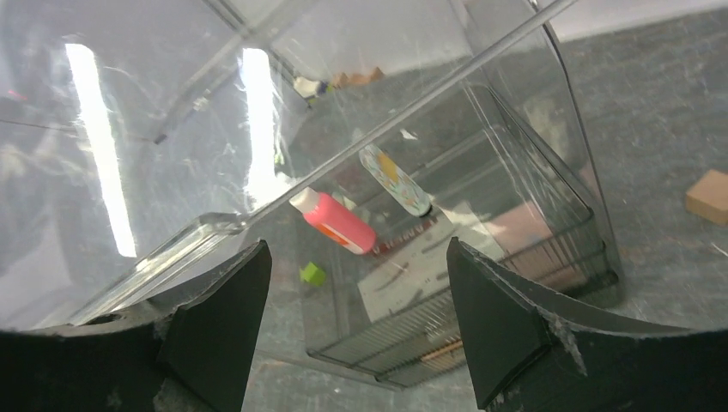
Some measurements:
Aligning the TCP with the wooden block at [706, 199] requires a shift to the right.
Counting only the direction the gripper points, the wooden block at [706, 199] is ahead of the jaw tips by 12 centimetres.
